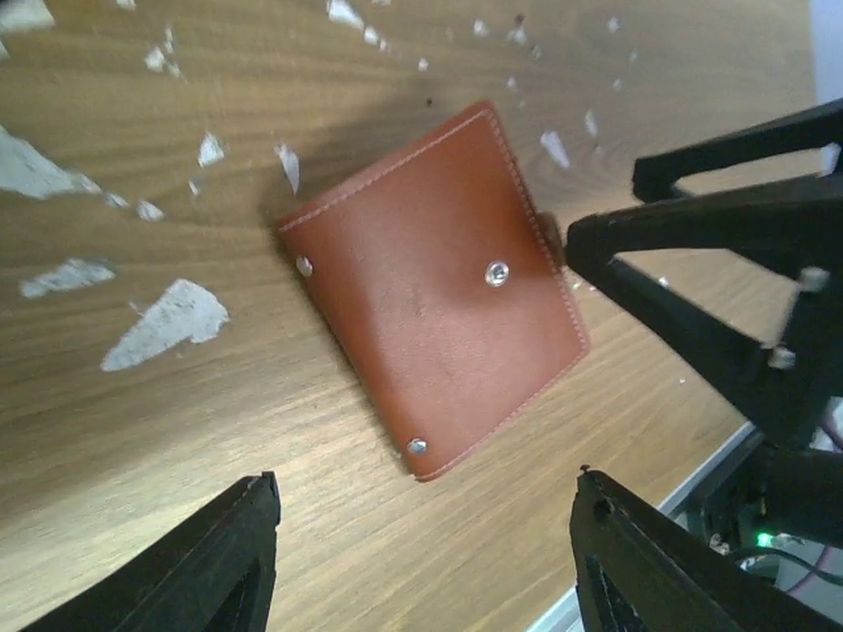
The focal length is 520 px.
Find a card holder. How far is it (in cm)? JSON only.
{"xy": [428, 266], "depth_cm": 16.7}
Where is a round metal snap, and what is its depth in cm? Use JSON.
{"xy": [498, 270], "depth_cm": 17.8}
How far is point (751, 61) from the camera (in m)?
0.388
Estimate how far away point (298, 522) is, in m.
0.164
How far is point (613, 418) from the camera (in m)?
0.274
